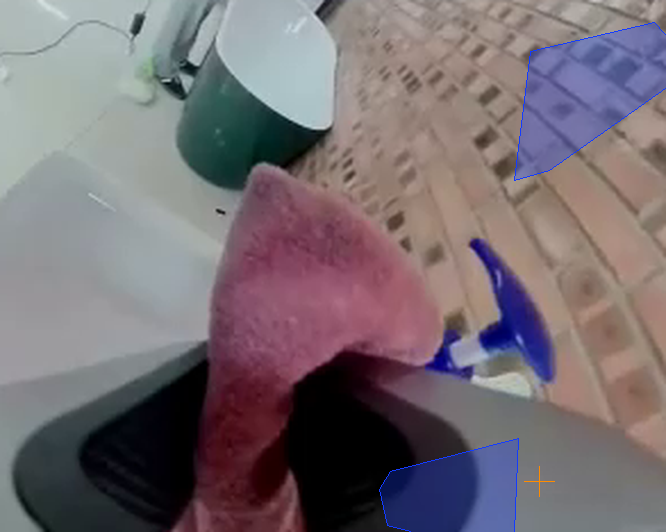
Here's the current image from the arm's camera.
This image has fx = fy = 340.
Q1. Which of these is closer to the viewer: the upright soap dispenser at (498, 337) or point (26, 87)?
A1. the upright soap dispenser at (498, 337)

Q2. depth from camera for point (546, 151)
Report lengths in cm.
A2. 50 centimetres

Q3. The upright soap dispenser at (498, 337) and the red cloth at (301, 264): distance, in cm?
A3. 6 centimetres

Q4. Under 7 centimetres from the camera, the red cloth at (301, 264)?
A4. no

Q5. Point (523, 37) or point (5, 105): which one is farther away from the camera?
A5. point (5, 105)

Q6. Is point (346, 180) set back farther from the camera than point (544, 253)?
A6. yes

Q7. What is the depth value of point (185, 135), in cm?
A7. 128 centimetres

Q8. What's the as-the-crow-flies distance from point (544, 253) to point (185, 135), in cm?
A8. 133 centimetres

